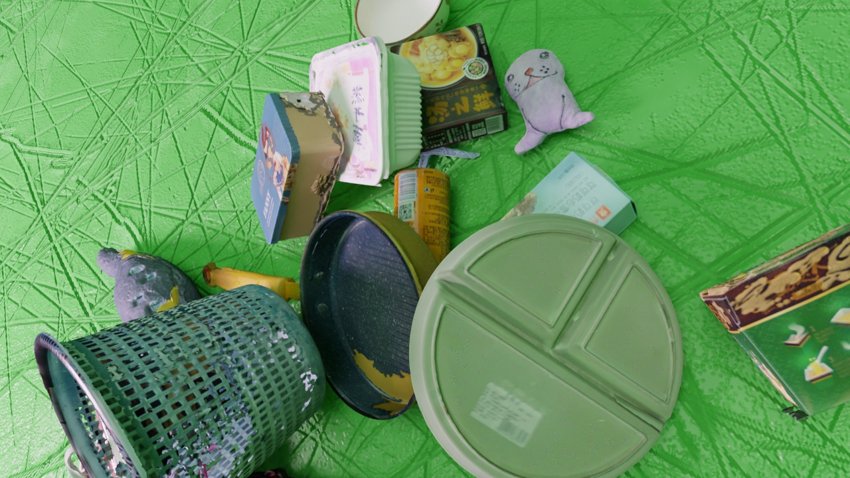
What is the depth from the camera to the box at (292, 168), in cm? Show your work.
Edges: (309, 92), (285, 240)
Actual size across the view ≈ 16.3 cm
Size in pixels = sqrt((309 - 285)^2 + (240 - 92)^2) = 150 px
Focal length ≈ 610 px
Depth = focal length * actual size / size in pixels = 610 * 16.3 / 150 = 66.3 cm
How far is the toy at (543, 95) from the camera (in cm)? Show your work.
Edges: (523, 52), (561, 132)
Actual size across the view ≈ 8.9 cm
Size in pixels = sqrt((561 - 523)^2 + (132 - 52)^2) = 89 px
Depth = focal length * actual size / size in pixels = 610 * 8.9 / 89 = 61.0 cm
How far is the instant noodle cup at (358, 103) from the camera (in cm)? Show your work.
Edges: (365, 37), (365, 185)
Actual size across the view ≈ 15.2 cm
Size in pixels = 185 - 37 = 148 px
Depth = focal length * actual size / size in pixels = 610 * 15.2 / 148 = 62.6 cm
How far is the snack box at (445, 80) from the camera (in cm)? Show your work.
Edges: (435, 34), (465, 141)
Actual size across the view ≈ 11.9 cm
Size in pixels = sqrt((465 - 435)^2 + (141 - 34)^2) = 111 px
Depth = focal length * actual size / size in pixels = 610 * 11.9 / 111 = 65.4 cm
